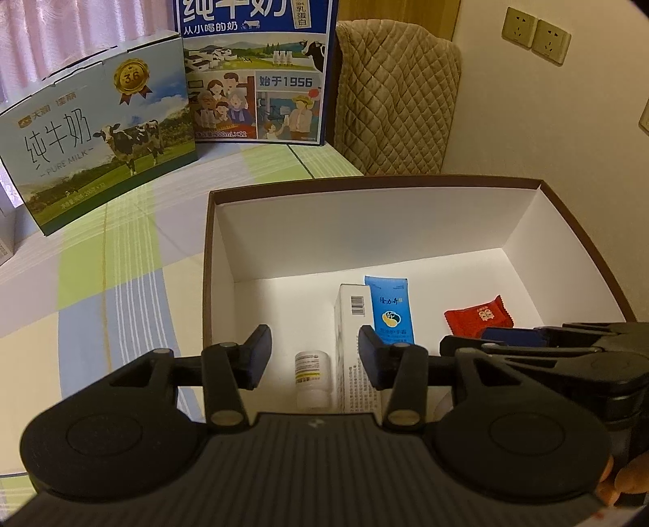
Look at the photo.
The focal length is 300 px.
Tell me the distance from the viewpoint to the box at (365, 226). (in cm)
~26.7 cm
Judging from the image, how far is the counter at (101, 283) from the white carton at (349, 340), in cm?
~27.6 cm
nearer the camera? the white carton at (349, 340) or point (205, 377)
point (205, 377)
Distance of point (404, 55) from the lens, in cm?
~51.5 cm
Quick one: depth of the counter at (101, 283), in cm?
~27.9 cm
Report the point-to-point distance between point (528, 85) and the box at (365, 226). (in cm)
~62.0 cm
